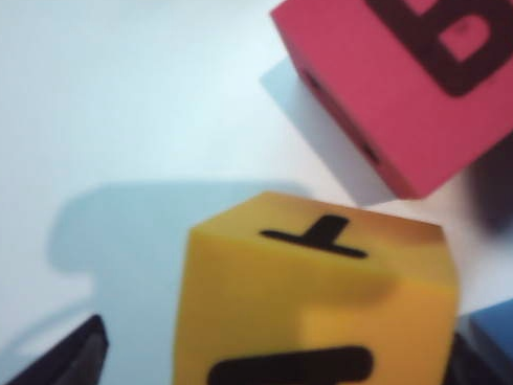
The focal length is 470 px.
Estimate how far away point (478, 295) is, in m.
0.135
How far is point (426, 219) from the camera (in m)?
0.139
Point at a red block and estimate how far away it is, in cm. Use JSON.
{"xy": [440, 32], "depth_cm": 9.5}
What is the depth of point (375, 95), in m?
0.094
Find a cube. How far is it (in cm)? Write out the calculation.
Location: (318, 297)
Opposite edges: (181, 293), (456, 293)
Size in the image = 456 - 181 = 275 px
Real size ≈ 4.8 cm
Depth = focal length * real size / size in the image = 470 * 4.8 / 275 = 8.2 cm
